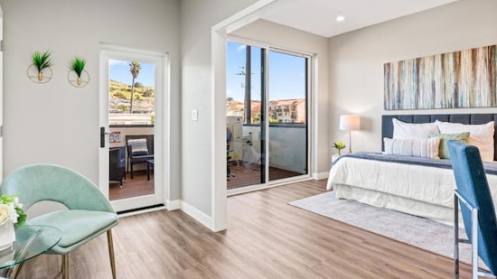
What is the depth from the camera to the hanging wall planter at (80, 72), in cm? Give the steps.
Edges: (78, 56), (78, 87)
Real size across the view ≈ 33.7 cm
Apparent size = 87 - 56 = 31 px
Focal length ≈ 270 px
Distance from the camera = focal length × real size / apparent size = 270 × 33.7 / 31 = 293.5 cm
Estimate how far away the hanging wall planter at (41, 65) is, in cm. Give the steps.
Edges: (39, 51), (39, 83)
Real size across the view ≈ 32.8 cm
Apparent size = 83 - 51 = 32 px
Distance from the camera = focal length × real size / apparent size = 270 × 32.8 / 32 = 276.8 cm
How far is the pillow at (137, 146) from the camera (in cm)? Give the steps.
Edges: (127, 145), (147, 146)
Real size across the view ≈ 26.4 cm
Apparent size = √((147 - 127)² + (146 - 145)²) = 20 px
Distance from the camera = focal length × real size / apparent size = 270 × 26.4 / 20 = 356.4 cm
